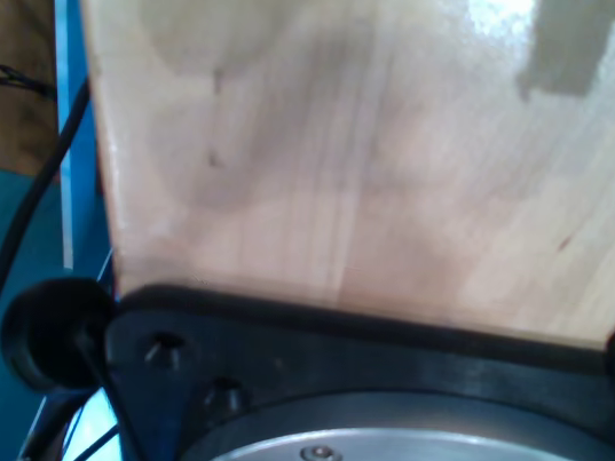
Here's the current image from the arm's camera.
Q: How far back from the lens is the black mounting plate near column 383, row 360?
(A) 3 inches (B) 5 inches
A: (B) 5 inches
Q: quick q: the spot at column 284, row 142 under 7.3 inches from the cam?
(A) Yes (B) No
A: (A) Yes
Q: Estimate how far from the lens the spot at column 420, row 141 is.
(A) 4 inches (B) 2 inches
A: (A) 4 inches
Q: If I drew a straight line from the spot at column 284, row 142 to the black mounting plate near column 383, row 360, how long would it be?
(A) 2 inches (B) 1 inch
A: (A) 2 inches
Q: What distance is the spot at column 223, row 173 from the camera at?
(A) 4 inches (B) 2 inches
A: (A) 4 inches
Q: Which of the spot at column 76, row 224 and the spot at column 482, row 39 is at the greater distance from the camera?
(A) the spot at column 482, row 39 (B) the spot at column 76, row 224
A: (B) the spot at column 76, row 224
